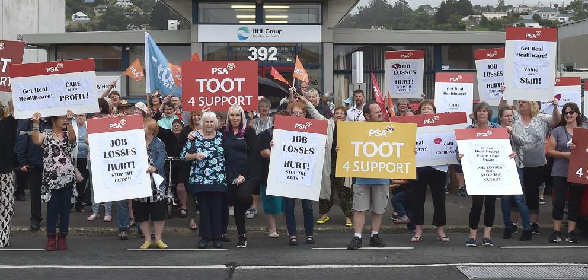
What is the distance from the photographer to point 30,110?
30.9 ft

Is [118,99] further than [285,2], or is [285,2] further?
[285,2]

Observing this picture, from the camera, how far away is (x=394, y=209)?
36.3ft

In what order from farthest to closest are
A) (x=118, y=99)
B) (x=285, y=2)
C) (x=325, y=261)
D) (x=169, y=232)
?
(x=285, y=2) > (x=118, y=99) > (x=169, y=232) > (x=325, y=261)

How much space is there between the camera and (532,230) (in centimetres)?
1045

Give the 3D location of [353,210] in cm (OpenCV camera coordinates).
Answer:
(80, 94, 980)

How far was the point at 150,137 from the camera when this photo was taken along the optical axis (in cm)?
959

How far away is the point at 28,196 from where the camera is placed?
14039 millimetres

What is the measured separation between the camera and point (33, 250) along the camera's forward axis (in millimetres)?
9297

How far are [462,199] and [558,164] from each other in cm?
367

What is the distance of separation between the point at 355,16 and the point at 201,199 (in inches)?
2710

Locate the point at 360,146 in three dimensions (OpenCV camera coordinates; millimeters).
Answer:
(839, 79, 9242)

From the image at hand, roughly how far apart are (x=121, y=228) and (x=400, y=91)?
7411 millimetres

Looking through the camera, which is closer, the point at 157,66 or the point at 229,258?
the point at 229,258

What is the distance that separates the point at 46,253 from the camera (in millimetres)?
9078

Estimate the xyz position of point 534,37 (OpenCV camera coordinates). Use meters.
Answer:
(3.61, -1.55, 10.95)

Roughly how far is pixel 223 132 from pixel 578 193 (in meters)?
4.81

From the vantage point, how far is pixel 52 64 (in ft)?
32.0

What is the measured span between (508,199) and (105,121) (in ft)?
17.9

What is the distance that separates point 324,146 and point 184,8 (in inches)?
565

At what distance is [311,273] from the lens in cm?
776

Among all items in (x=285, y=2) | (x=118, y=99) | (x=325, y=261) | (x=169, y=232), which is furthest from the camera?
(x=285, y=2)

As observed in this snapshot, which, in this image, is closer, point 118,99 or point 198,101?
point 198,101
